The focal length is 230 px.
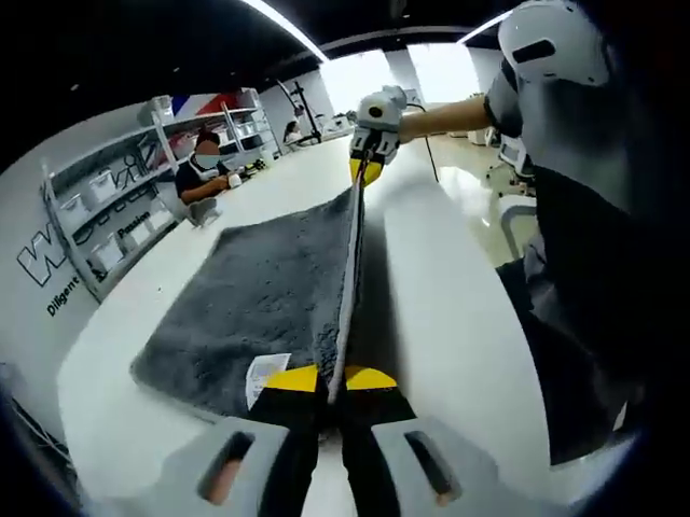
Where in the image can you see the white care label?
[262,374]

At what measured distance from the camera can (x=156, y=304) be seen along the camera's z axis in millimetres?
343

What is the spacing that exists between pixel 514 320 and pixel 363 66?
21.557ft

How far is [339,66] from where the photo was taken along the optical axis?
4.34 m

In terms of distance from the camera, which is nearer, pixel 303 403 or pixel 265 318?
pixel 303 403

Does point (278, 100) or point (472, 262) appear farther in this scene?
point (278, 100)

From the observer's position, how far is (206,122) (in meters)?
2.75

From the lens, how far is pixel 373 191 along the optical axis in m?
0.44

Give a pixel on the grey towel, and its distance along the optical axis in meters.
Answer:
[264,296], 0.237 meters

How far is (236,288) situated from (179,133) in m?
3.68

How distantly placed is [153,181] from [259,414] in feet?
10.76

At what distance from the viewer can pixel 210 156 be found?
4.220 feet

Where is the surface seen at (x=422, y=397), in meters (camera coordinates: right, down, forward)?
(0.055, 0.091, 0.124)

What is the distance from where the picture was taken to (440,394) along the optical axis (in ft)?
0.40

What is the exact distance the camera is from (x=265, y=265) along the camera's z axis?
292 millimetres

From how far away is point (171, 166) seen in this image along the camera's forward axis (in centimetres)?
183.4

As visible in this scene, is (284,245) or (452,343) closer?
(452,343)

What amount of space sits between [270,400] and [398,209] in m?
0.33

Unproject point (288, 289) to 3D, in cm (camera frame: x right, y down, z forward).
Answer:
(-5.2, 2.9, 23.2)
